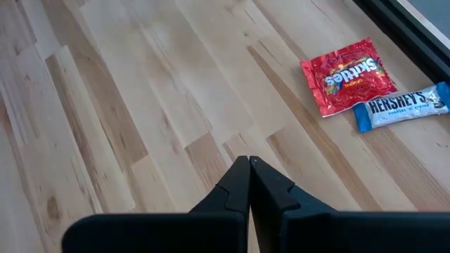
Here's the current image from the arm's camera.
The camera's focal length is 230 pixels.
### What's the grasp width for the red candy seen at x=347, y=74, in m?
About 0.082 m.

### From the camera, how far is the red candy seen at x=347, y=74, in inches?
It's about 10.0 in away.

